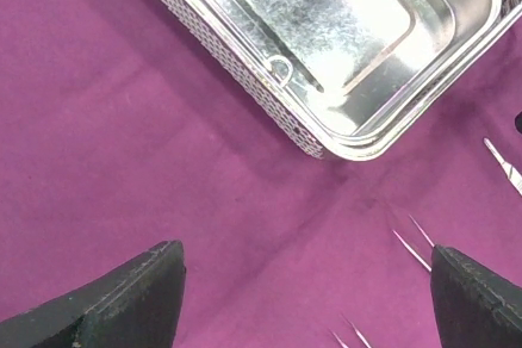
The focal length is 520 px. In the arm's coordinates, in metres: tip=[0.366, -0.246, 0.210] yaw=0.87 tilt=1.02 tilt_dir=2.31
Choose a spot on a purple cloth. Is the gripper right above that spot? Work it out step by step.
Purple cloth: at (38, 140)
Where the gripper would land: (247, 259)
Offset right in the image: about -0.128 m
Offset up in the image: about 0.071 m
Image right, in the arm's axes = (cos(yaw), sin(yaw)) = (cos(0.87), sin(0.87)) = (0.645, 0.764)
Image up, in the arm's axes = (-sin(yaw), cos(yaw)) = (-0.764, 0.645)
Move = offset right * image right + offset up * image up = -0.128 * (0.645, 0.764) + 0.071 * (-0.764, 0.645) = (-0.137, -0.052) m
Goal = tip + move = (0.366, -0.246) + (-0.137, -0.052) = (0.229, -0.298) m
Length of the move = sqrt((-0.137)^2 + (-0.052)^2) = 0.147 m
Lined up (within 0.02 m)? 0.147 >= 0.02, so no
